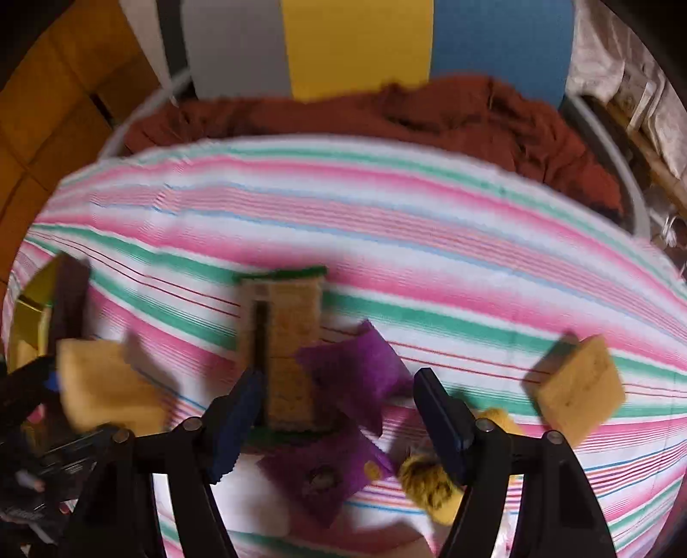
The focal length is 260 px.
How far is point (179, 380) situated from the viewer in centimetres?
16.1

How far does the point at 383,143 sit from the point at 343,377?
21.4cm

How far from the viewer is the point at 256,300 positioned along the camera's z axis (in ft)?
0.507

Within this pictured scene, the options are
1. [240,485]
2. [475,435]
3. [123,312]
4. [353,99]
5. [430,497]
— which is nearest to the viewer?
[475,435]

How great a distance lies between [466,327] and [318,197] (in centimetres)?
14.8

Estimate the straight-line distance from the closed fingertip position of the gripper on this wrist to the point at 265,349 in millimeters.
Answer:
45

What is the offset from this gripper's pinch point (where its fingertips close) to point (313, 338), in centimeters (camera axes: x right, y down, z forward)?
(-1.5, -1.5, 1.7)

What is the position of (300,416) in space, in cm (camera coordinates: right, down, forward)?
(-2.0, 6.3, 13.2)

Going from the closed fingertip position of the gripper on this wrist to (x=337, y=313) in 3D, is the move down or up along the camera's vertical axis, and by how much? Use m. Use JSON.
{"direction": "up", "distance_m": 0.028}

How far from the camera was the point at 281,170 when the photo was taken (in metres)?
0.215

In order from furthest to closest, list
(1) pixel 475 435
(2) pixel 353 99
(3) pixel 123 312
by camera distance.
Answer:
(2) pixel 353 99
(3) pixel 123 312
(1) pixel 475 435

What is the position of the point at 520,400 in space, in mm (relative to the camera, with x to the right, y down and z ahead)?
(124, 68, 137)

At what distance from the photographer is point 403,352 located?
157mm

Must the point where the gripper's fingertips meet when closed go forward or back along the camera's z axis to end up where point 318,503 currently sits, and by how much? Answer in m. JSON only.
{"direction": "back", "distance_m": 0.023}

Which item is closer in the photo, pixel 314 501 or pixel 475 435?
pixel 475 435

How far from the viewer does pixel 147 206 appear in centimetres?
22.8

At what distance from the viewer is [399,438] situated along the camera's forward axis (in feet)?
0.461

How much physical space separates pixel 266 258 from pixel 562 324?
23.3 centimetres

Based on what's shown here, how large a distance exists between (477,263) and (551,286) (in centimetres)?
7.1

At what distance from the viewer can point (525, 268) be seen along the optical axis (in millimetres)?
165

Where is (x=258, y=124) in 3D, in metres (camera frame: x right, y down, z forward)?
(-0.086, -0.191, 0.231)

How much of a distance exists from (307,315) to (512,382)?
0.468 feet

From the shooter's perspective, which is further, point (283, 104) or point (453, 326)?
point (283, 104)

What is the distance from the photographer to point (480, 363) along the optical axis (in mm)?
149

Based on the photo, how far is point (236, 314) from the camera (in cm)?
17.5

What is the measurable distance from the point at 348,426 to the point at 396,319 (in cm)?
7.2

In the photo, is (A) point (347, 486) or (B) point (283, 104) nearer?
(A) point (347, 486)
